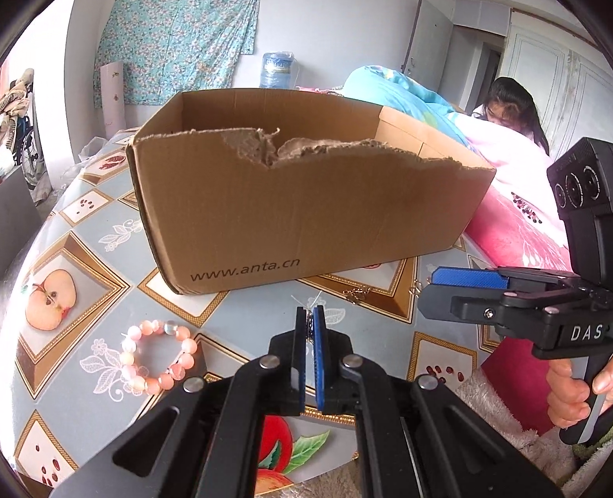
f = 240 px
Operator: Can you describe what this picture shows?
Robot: A gripper is in front of a patterned table holding a torn-edged cardboard box and a beaded bracelet, with a dark-haired person and bright pink and blue fabrics in the background.
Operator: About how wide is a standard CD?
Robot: About 12 centimetres
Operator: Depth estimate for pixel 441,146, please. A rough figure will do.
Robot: Measured from the camera, pixel 441,146 is 24 centimeters away.
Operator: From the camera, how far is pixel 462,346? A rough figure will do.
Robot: In camera coordinates, pixel 462,346 has a depth of 16 centimeters.
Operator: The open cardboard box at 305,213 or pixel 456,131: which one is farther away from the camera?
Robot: Depth comparison of the open cardboard box at 305,213 and pixel 456,131: the farther is pixel 456,131.
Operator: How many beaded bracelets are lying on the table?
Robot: One
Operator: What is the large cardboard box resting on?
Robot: The cardboard box is resting on a table with a patterned covering.
